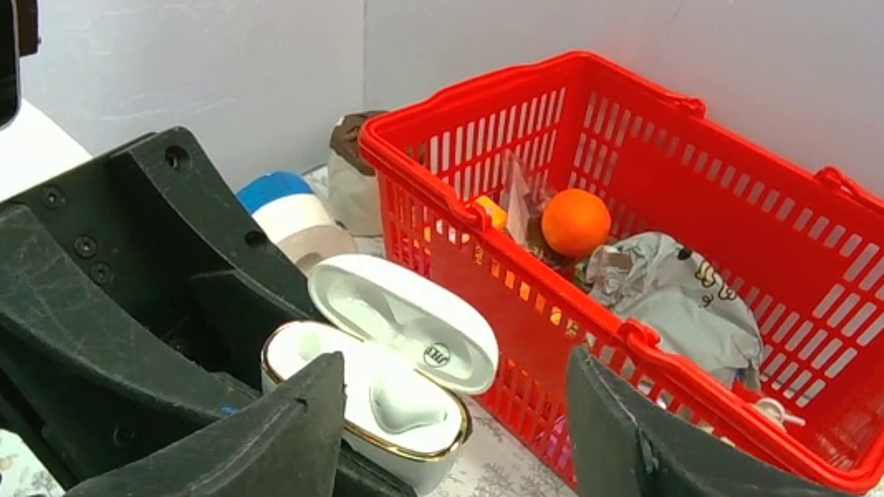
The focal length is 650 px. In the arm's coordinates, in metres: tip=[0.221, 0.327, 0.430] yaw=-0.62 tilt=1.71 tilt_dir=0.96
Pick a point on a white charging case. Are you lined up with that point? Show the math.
White charging case: pixel (417, 347)
Going straight down, the gripper lands at: (450, 400)
Offset right in the image ≈ -0.009 m
Offset up in the image ≈ 0.014 m
Image right, in the arm's axes = (cos(yaw), sin(yaw)) = (cos(-0.62), sin(-0.62)) = (0.814, -0.581)
Image up, in the arm's axes = (-sin(yaw), cos(yaw)) = (0.581, 0.814)
Move = offset right × image right + offset up × image up = -0.009 × (0.814, -0.581) + 0.014 × (0.581, 0.814) = (0.001, 0.017) m
New position = tip + move = (0.221, 0.327) + (0.001, 0.017) = (0.222, 0.344) m
Length of the move = √(0.001² + 0.017²) = 0.017 m
Lined up (within 0.02 m)? 0.017 < 0.02, so yes
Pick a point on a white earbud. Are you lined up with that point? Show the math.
White earbud: pixel (406, 401)
Going straight down, the gripper lands at: (450, 400)
Offset right in the image ≈ -0.011 m
Offset up in the image ≈ -0.004 m
Image right, in the arm's axes = (cos(yaw), sin(yaw)) = (cos(-0.62), sin(-0.62)) = (0.814, -0.581)
Image up, in the arm's axes = (-sin(yaw), cos(yaw)) = (0.581, 0.814)
Move = offset right × image right + offset up × image up = -0.011 × (0.814, -0.581) + (-0.004) × (0.581, 0.814) = (-0.011, 0.003) m
New position = tip + move = (0.221, 0.327) + (-0.011, 0.003) = (0.210, 0.330) m
Length of the move = √((-0.011)² + 0.003²) = 0.011 m
Lined up (within 0.02 m)? 0.011 < 0.02, so yes
